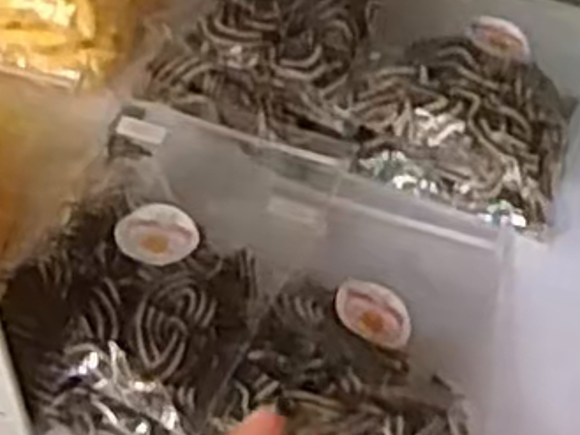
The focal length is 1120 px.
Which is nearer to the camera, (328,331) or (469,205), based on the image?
(328,331)

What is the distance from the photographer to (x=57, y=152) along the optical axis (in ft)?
1.478

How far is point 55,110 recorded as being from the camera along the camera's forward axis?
467 millimetres

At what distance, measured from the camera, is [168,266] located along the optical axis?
38.5 centimetres

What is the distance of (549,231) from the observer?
0.453 metres

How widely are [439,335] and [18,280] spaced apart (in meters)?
0.169

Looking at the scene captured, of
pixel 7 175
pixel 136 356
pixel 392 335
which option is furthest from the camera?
pixel 7 175

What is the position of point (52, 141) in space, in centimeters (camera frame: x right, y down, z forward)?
(-9.7, -3.1, 45.0)

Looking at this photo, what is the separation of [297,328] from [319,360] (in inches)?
0.69

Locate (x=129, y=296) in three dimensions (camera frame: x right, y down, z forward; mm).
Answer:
(-54, 27, 370)

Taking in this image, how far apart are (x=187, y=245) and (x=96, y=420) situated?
6.9cm

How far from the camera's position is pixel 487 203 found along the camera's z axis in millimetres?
455

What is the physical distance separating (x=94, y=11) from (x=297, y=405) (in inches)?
7.80

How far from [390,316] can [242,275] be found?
2.17 inches

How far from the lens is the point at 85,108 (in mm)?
474

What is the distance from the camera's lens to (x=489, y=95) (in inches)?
17.66

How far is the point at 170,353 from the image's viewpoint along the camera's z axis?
1.187ft

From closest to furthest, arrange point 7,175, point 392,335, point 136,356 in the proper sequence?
1. point 136,356
2. point 392,335
3. point 7,175

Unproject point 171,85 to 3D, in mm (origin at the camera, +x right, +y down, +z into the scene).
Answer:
(-50, -56, 472)

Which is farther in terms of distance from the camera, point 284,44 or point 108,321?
point 284,44

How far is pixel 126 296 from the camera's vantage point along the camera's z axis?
0.370 metres

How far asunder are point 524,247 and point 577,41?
0.390 ft
